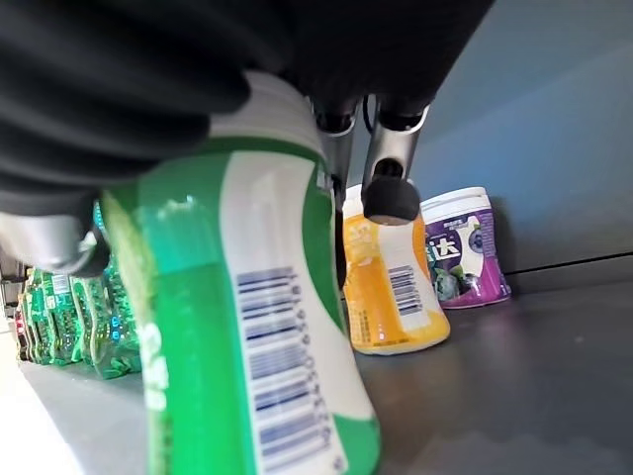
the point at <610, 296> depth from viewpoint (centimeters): 19.1
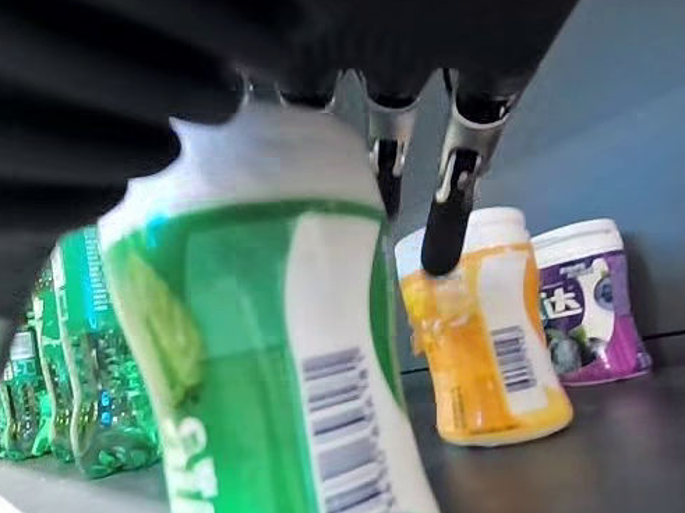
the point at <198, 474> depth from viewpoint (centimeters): 6.0
